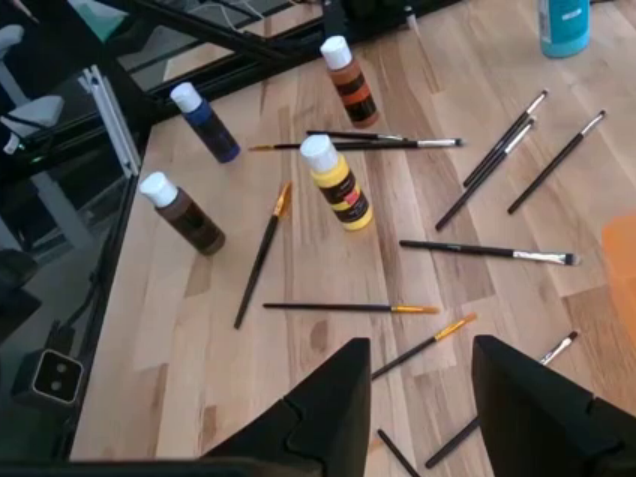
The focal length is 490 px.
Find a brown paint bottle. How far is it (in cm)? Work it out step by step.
Location: (348, 80)
Edges: (329, 38), (370, 125)
Size in pixels = sqrt((370 - 329)^2 + (125 - 38)^2) = 96 px
Physical size ≈ 10.2 cm
Distance = focal length * physical size / size in pixels = 490 * 10.2 / 96 = 52.1 cm
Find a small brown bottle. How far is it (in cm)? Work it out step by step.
Location: (179, 209)
Edges: (146, 177), (218, 249)
Size in pixels = sqrt((218 - 146)^2 + (249 - 177)^2) = 102 px
Physical size ≈ 10.2 cm
Distance = focal length * physical size / size in pixels = 490 * 10.2 / 102 = 49.0 cm
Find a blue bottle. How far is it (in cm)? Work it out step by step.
Location: (555, 39)
Edges: (540, 29), (588, 29)
Size in pixels = 588 - 540 = 48 px
Physical size ≈ 4.9 cm
Distance = focal length * physical size / size in pixels = 490 * 4.9 / 48 = 50.0 cm
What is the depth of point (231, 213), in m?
0.550
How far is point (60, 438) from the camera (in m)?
0.448
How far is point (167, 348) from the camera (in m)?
0.467
